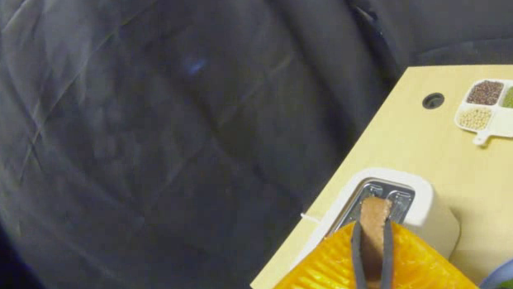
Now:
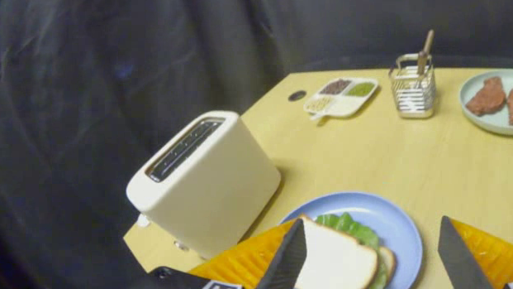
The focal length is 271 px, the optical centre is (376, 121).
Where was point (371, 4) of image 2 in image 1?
out of view
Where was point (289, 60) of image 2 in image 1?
[401, 47]
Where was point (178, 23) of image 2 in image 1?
[261, 24]
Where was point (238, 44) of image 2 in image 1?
[340, 38]
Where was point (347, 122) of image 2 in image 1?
out of view
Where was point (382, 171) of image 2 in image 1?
out of view
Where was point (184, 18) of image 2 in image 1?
[267, 17]
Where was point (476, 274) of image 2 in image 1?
on the gripper
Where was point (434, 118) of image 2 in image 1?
out of view
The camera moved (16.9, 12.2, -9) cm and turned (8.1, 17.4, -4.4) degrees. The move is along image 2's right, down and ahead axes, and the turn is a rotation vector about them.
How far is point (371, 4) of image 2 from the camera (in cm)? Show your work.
In image 1: out of view, so can't triangulate
Depth by eye ≈ 74.1 cm
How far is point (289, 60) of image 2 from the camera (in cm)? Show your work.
In image 1: (401, 47)
Lens distortion: too large to triangulate
Depth by eye ≈ 98.3 cm
